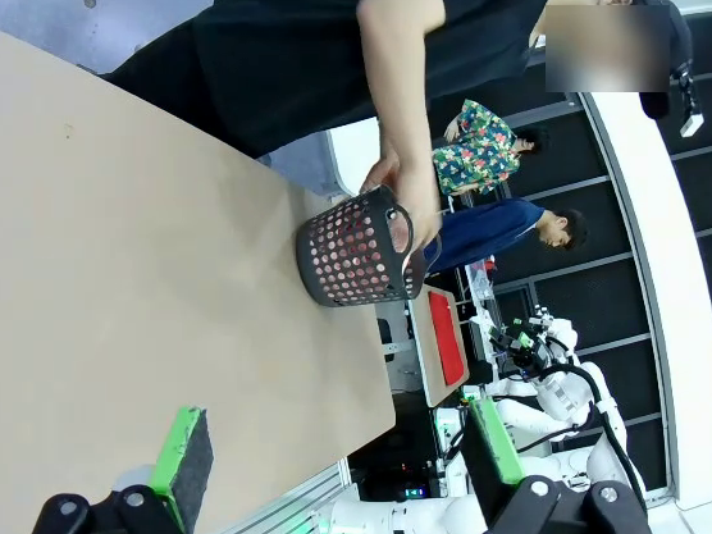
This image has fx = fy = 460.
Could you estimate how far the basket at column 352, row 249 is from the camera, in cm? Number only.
84.4

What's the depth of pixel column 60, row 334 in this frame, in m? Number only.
0.394

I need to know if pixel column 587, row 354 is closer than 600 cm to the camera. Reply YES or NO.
YES

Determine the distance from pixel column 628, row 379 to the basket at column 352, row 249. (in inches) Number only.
148.8

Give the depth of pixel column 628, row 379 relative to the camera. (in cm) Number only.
355.7

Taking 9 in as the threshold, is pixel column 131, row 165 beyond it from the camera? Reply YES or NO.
YES

